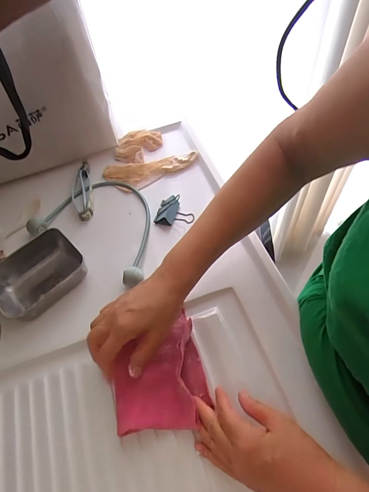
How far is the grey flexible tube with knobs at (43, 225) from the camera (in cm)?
54.1
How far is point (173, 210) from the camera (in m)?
0.515
